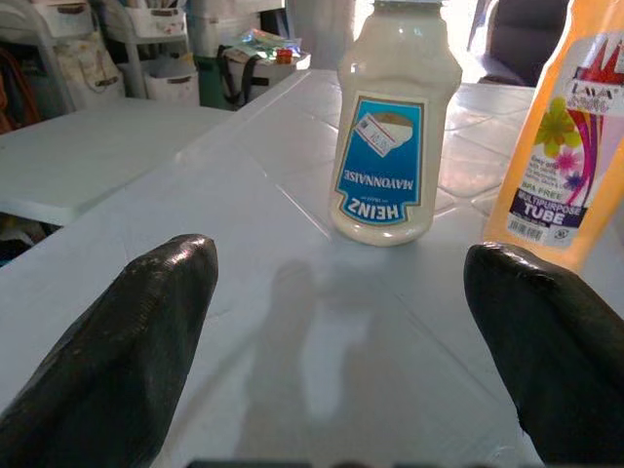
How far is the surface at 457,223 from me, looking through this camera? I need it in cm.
Looks like 26.6 centimeters.
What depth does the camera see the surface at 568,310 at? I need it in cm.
The camera is 6.5 centimeters from the surface at 568,310.
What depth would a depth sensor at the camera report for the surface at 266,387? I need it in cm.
Looks like 15.5 centimeters.
